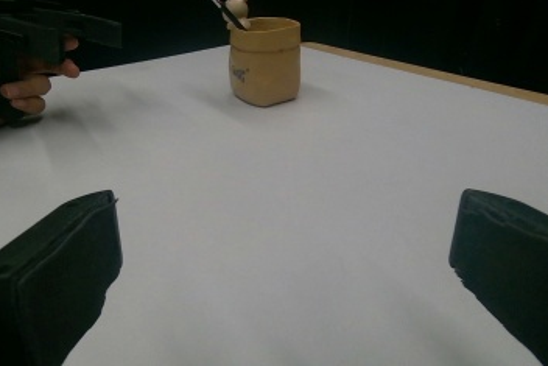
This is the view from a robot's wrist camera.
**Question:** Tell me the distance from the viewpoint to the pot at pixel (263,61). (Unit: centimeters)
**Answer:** Estimated at 33.7 centimeters.

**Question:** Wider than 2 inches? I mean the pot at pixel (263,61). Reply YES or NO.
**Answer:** YES

